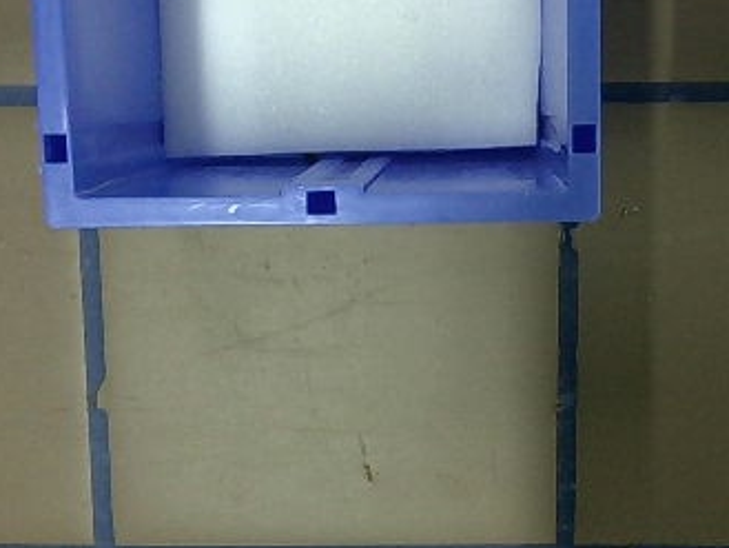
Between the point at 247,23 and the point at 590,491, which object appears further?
the point at 590,491

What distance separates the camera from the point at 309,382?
52.7cm

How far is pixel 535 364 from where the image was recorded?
0.511m

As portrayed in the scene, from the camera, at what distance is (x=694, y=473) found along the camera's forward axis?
1.681 ft

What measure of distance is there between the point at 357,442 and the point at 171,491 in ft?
0.330

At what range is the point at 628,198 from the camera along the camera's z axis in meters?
0.490

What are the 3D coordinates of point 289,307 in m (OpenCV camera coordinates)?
(-0.037, 0.016, 0.521)

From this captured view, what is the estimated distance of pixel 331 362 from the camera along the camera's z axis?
1.717ft

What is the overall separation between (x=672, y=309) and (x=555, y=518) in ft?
0.405

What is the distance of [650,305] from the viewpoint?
49.9cm

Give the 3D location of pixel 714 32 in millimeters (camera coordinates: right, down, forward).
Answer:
(166, -115, 470)

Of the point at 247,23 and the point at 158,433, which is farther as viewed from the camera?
the point at 158,433

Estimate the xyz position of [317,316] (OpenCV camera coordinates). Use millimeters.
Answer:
(-23, 21, 520)

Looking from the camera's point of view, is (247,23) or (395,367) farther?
(395,367)

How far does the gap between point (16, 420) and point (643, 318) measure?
1.063 feet

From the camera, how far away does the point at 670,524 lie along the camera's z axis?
20.43 inches

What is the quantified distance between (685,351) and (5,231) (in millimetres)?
345

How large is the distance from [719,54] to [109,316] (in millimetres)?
327

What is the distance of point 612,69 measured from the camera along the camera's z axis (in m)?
0.479

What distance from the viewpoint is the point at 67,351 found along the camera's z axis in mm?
539

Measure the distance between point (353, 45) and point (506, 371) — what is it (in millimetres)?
187
